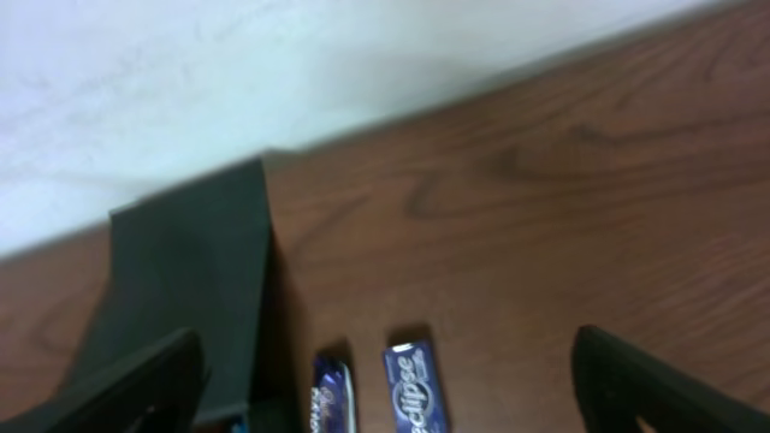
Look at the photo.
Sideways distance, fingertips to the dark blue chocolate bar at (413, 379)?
2.4 cm to the right

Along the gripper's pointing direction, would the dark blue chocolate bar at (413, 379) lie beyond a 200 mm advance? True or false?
false

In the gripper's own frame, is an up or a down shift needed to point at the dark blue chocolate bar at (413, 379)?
down

